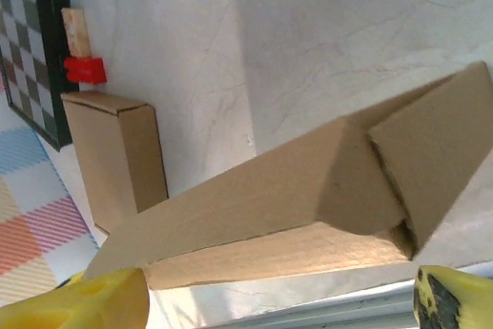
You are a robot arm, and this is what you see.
[request] what's the side-to-side gap from the fingers to the box at column 355, row 194
Use a full sentence.
[reply] With respect to the gripper tips, the lateral displacement of the box at column 355, row 194 is 0.9 inches to the right.
[request] If the hand keeps moving straight where it points, how far until the fingertips are level with the box at column 355, row 194? Use a full sentence.
[reply] For the fingertips to be even with the box at column 355, row 194, the arm must advance 0.9 inches.
[request] I'd like to know the vertical offset, gripper frame, from my fingers' line to the box at column 355, row 194. Use a full sentence.
[reply] According to the wrist camera, the box at column 355, row 194 sits relative to the claw's center line at 0.5 inches up.
